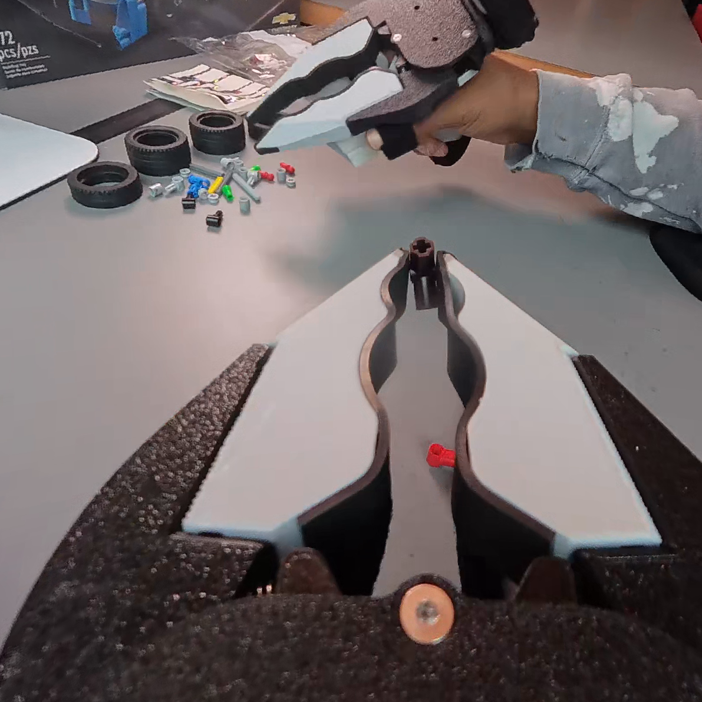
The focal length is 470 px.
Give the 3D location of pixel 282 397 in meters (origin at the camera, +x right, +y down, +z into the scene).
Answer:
(-0.011, 0.008, 0.089)

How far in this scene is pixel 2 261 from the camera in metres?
0.307

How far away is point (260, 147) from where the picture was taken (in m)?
0.311

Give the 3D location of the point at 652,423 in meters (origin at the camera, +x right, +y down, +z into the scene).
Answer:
(0.051, 0.012, 0.075)

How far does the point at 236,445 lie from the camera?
0.265ft

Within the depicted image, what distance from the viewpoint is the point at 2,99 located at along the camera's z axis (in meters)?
0.449

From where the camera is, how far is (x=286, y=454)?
7.8 centimetres

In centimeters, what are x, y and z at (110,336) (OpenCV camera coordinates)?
(-12.2, -1.0, 27.2)

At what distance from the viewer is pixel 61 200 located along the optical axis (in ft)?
1.152

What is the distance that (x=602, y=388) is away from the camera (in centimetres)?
8.2

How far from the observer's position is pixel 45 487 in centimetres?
21.7

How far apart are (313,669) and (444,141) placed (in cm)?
36.3

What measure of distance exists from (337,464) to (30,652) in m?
0.039

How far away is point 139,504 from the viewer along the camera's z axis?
7.4 cm
